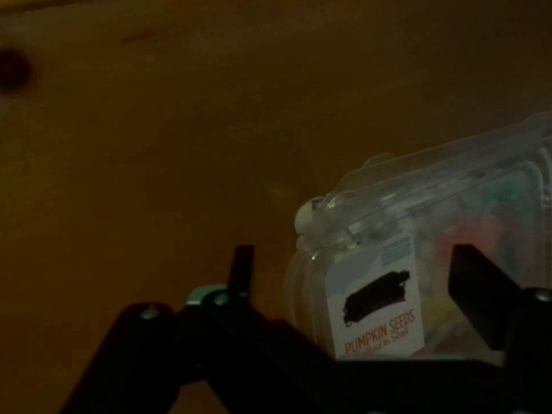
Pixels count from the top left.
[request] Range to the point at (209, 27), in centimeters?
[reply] I'd estimate 20.7 cm.
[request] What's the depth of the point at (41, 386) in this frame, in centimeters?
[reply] Roughly 21.0 cm from the viewpoint.
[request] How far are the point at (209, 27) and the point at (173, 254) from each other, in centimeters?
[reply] Roughly 11.6 cm in a straight line.
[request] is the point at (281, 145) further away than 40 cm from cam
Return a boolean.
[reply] false
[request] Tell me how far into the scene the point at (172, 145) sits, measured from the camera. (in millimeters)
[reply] About 211 mm.
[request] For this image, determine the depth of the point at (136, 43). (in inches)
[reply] Roughly 7.7 in from the viewpoint.
